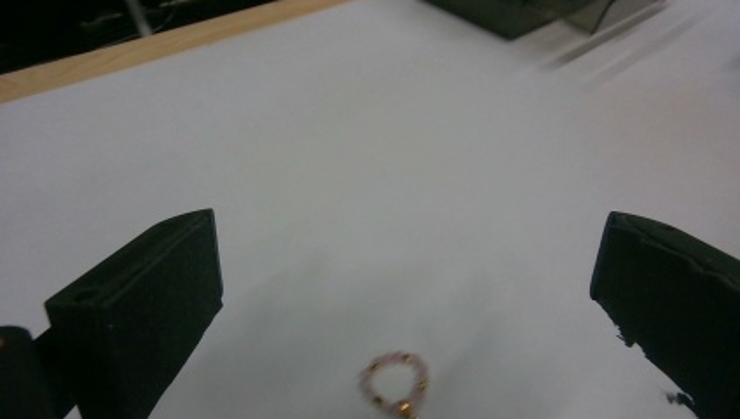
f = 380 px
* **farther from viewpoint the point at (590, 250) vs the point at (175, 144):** the point at (175, 144)
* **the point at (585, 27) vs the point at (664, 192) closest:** the point at (664, 192)
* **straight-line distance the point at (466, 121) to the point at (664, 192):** 13.6 cm
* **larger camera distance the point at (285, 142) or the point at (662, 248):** the point at (285, 142)
